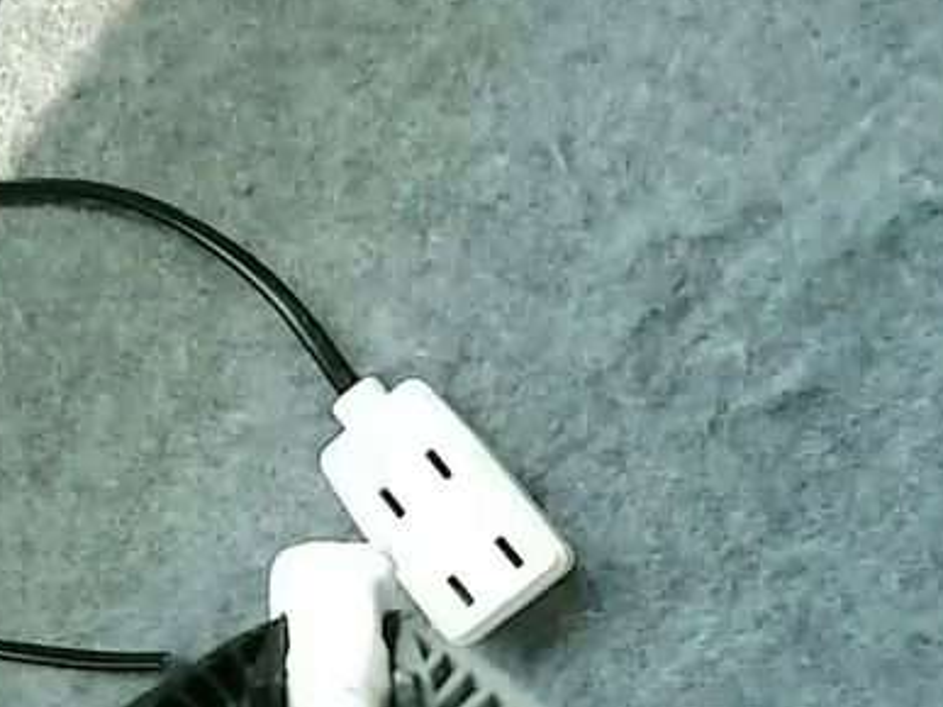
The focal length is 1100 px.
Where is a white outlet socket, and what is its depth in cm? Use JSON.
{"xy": [442, 513], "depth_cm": 21.1}
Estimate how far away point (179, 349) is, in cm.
25.1
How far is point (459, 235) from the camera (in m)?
0.230
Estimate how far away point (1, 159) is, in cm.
26.6
